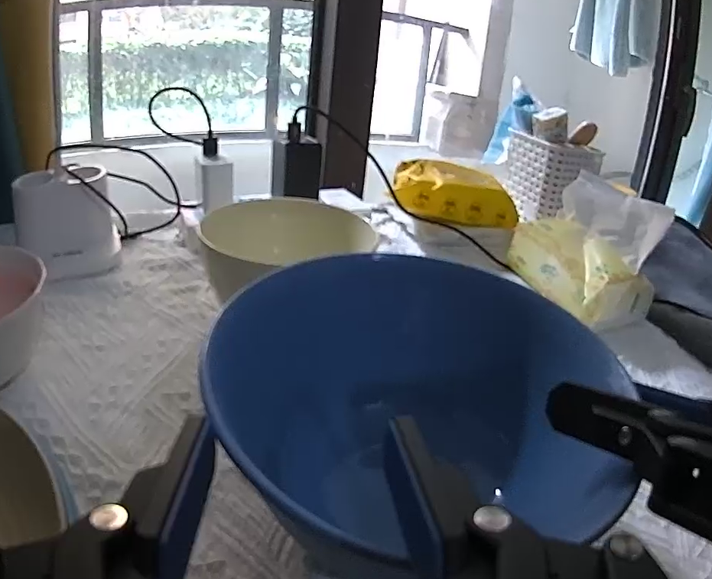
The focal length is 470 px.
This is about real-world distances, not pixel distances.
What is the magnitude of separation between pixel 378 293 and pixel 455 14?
2.41 m

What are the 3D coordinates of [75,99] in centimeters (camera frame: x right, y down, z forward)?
(-102.1, -73.3, 142.2)

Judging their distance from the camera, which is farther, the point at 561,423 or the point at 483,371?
the point at 483,371

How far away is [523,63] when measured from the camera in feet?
6.95

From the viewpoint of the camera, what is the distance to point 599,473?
0.14 m

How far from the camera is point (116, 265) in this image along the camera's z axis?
0.36m

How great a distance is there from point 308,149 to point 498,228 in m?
0.21

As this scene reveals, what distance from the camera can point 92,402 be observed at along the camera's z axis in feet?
0.74

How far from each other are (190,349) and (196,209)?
18.8cm

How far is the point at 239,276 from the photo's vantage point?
26.3cm

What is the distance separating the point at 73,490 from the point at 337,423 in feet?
0.42

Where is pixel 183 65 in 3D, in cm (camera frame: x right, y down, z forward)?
(-63.4, -87.2, 156.4)

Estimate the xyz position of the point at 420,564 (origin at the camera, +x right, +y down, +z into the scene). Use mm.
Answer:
(14, 52, 78)

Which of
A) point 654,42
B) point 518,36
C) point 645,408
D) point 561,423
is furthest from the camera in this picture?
point 518,36

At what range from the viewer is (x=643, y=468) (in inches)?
4.33

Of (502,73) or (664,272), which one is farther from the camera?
(502,73)

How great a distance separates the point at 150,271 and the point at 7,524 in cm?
25.5

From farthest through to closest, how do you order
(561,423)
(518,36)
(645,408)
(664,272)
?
(518,36) → (664,272) → (561,423) → (645,408)

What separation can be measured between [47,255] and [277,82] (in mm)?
1595

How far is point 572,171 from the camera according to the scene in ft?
1.65

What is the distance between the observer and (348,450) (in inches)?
7.79

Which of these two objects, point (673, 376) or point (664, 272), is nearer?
point (673, 376)

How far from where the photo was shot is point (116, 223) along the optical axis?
1.329ft
